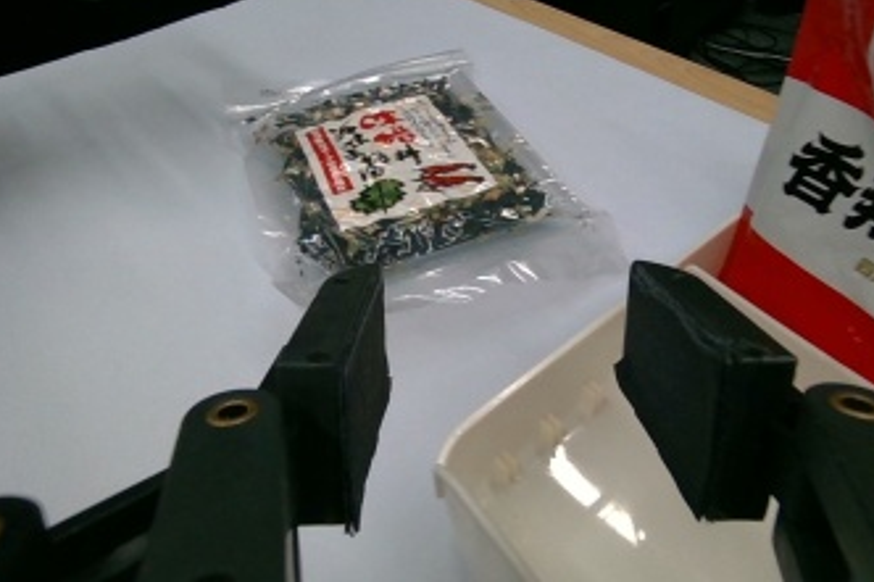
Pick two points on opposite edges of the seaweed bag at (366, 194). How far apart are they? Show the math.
Physical size ≈ 17.8 cm
Endpoints: (260, 215), (542, 161)
Apparent size = √((542 − 260)² + (215 − 161)²) = 287 px
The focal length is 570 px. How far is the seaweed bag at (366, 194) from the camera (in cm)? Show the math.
Depth = focal length × physical size / apparent size = 570 × 17.8 / 287 = 35.4 cm
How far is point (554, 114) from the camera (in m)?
0.42
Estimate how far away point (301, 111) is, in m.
0.42
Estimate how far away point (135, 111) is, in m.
0.45
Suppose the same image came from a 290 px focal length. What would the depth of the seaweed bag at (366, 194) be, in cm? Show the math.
Depth = focal length × physical size / apparent size = 290 × 17.8 / 287 = 18.0 cm
